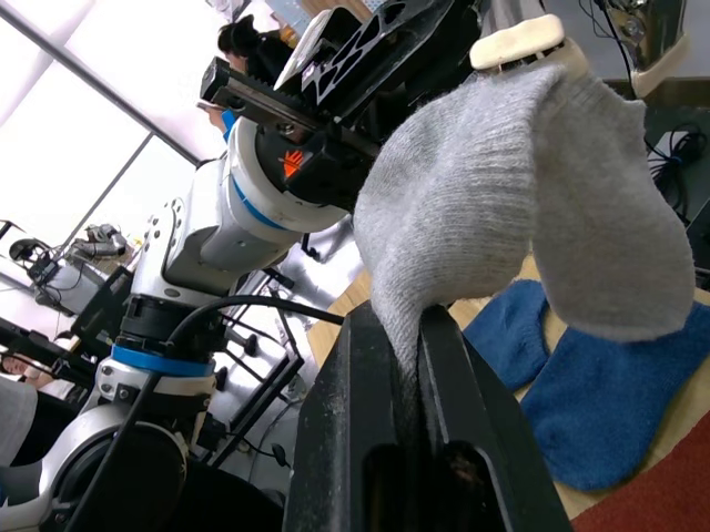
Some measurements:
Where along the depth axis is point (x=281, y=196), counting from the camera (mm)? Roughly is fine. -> I'd estimate 204 mm.
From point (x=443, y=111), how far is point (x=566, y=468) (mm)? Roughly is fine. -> My estimate is 248 mm.
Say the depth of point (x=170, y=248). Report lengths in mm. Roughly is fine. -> Somewhere near 256 mm.
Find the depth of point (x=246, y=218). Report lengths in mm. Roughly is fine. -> Around 216 mm.
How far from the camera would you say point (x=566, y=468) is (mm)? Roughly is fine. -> 261 mm.
